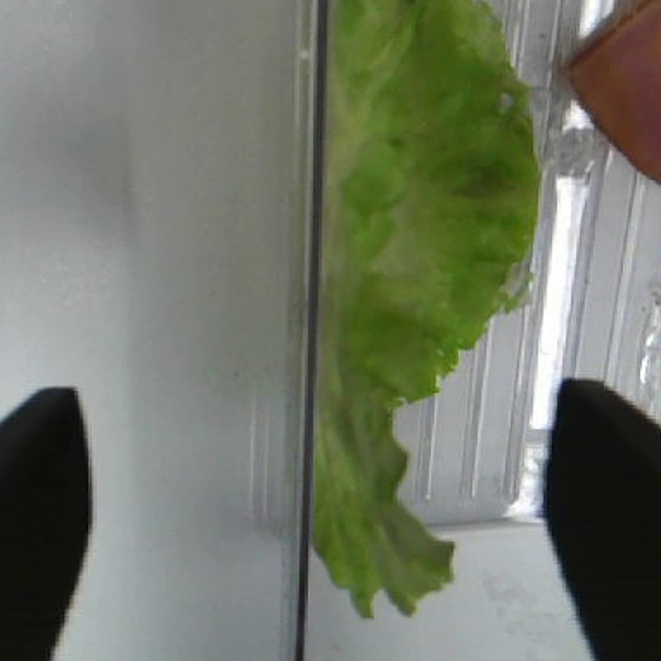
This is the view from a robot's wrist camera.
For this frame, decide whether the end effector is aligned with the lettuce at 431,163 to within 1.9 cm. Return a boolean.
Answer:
false
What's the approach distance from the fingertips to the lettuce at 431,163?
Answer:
6.2 cm
